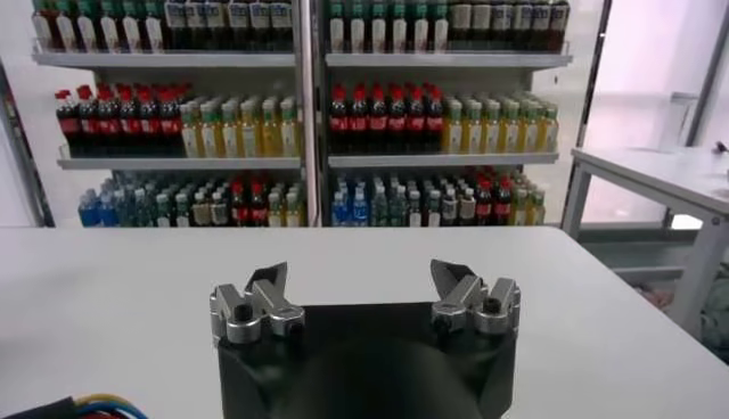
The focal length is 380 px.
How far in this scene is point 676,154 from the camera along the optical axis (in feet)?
3.92

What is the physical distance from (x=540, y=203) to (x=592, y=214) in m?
0.99

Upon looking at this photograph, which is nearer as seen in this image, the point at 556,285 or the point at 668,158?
the point at 556,285

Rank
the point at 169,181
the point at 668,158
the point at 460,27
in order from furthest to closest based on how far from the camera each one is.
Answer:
the point at 169,181 > the point at 460,27 > the point at 668,158

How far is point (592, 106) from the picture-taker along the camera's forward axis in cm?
201.6

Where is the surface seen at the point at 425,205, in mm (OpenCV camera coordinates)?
(226, -34, 1513)

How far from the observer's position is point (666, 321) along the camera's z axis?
419 millimetres

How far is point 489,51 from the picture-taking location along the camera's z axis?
137.5 centimetres

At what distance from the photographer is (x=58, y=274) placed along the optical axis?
0.50 meters

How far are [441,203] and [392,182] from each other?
0.702 feet

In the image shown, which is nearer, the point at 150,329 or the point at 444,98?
the point at 150,329

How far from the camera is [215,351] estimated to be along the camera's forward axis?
14.55 inches

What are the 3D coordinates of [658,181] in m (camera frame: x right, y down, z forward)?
(0.717, -0.080, 0.925)

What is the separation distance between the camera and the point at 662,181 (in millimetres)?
917

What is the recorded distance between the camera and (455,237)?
0.62 metres

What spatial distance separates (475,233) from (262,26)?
3.629 ft

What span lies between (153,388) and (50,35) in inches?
59.77

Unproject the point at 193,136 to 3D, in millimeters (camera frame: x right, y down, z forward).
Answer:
(-649, -288, 1389)

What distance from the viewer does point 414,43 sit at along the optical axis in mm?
1349

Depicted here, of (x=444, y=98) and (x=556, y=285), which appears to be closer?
(x=556, y=285)

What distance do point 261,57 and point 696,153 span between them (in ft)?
4.86

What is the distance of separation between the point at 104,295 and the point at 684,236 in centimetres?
288.8

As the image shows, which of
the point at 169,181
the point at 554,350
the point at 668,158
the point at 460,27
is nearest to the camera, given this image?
the point at 554,350
